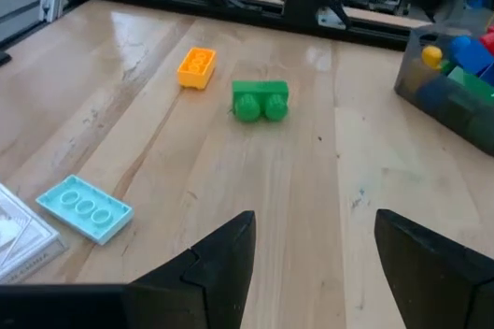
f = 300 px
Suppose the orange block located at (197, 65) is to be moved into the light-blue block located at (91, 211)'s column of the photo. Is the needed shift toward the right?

no

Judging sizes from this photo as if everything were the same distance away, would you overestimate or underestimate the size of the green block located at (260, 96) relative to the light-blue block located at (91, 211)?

underestimate

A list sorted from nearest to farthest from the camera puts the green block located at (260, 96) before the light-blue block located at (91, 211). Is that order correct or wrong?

wrong

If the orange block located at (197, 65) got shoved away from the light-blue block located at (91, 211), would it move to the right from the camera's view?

yes

